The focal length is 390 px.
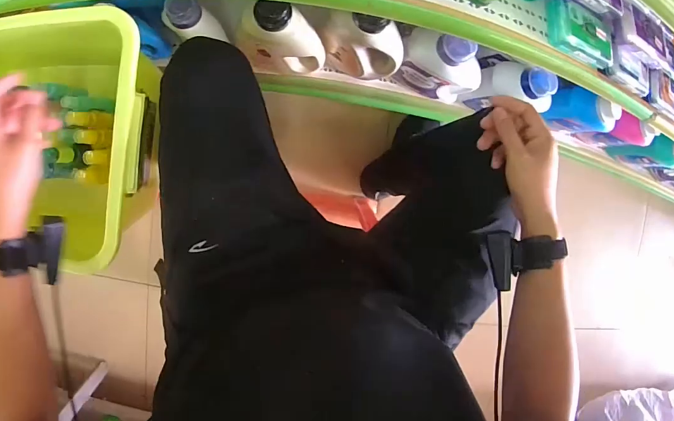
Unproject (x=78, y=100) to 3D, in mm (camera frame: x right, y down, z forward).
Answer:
(-405, -190, 510)

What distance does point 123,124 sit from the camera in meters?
0.419

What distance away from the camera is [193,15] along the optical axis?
56.4 centimetres

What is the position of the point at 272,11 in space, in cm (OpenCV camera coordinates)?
(-8.3, -30.7, 53.9)

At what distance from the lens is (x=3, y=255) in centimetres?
25.4

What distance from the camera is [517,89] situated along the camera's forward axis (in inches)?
26.77

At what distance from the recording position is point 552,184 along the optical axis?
40.4 cm

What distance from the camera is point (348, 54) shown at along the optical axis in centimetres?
69.3

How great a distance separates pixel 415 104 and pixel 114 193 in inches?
25.88

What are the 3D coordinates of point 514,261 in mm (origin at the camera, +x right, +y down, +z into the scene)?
(218, 56, 432)

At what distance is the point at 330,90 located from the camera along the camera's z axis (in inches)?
33.38

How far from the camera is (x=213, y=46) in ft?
1.490

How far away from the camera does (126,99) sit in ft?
1.357

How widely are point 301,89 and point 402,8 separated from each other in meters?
0.440

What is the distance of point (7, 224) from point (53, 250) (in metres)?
0.060
